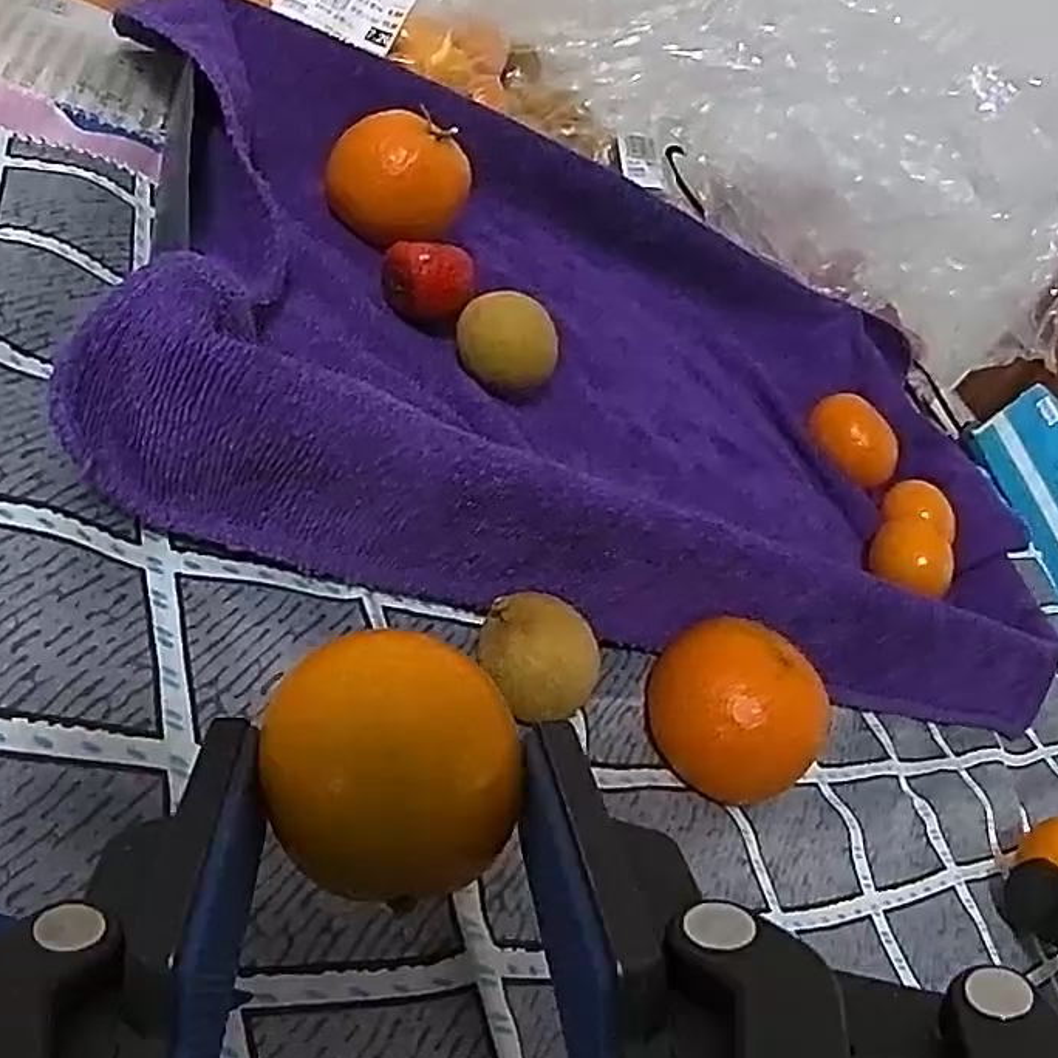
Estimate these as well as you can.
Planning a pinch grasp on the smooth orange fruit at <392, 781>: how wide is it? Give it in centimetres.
I'd say 3.1 centimetres.
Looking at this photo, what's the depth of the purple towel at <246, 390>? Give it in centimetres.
About 14.9 centimetres.
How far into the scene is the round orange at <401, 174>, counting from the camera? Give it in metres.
Somewhere near 0.256 metres.
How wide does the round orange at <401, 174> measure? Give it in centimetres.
It measures about 4.1 centimetres.
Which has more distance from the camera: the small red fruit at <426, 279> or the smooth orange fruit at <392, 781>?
That would be the small red fruit.
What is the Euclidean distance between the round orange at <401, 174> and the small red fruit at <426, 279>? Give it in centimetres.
The distance is about 3.9 centimetres.
